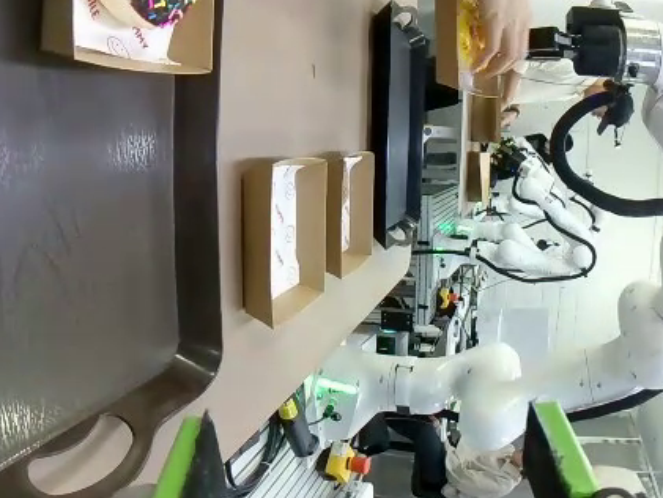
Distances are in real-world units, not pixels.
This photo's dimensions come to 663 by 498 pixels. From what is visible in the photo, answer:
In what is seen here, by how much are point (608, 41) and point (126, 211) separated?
0.593 m

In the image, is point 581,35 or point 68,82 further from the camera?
point 581,35

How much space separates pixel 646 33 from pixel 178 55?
1.898ft

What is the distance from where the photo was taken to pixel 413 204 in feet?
3.598

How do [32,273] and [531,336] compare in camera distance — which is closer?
[32,273]

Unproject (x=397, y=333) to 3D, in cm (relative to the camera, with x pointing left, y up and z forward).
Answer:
(-34.7, -44.8, 299.4)

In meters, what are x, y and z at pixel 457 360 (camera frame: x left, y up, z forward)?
(-0.246, -0.220, 1.094)

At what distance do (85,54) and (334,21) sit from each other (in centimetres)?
48.8

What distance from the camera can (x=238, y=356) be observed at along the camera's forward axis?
1.667 feet

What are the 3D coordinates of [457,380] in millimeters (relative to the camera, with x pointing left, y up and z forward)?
(-241, -256, 1068)

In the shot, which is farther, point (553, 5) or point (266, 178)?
point (553, 5)

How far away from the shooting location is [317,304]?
27.78 inches

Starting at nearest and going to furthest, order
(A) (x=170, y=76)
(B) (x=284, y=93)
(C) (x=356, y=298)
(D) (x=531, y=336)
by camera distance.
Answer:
(A) (x=170, y=76)
(B) (x=284, y=93)
(C) (x=356, y=298)
(D) (x=531, y=336)

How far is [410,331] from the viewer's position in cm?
305.9

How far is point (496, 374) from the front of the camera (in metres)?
1.028

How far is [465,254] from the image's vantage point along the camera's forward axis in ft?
10.255

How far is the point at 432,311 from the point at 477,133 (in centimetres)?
89.9

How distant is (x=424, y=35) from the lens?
1.094 metres

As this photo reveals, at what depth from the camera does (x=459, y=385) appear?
106.4 cm

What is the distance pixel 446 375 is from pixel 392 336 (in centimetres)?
195.0

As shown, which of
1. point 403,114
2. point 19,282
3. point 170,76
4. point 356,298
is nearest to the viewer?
point 19,282

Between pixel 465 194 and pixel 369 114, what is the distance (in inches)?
76.94

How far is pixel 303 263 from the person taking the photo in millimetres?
610
